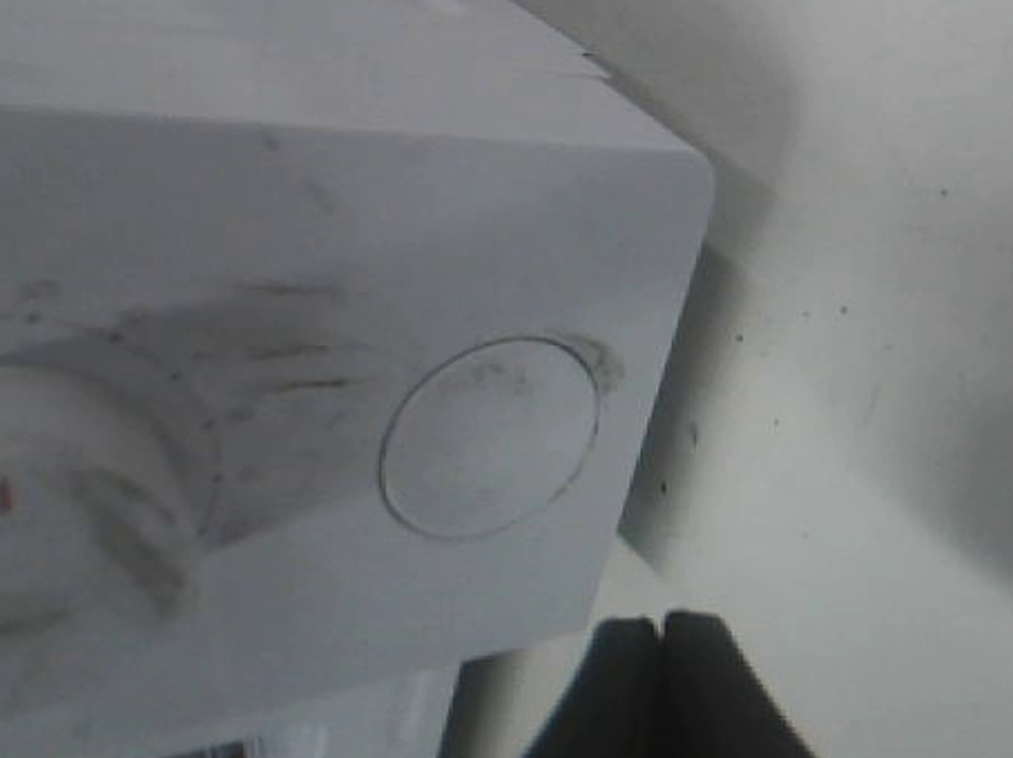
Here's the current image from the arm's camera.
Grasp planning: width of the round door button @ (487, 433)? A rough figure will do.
3 centimetres
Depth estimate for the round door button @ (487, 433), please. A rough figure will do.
16 centimetres
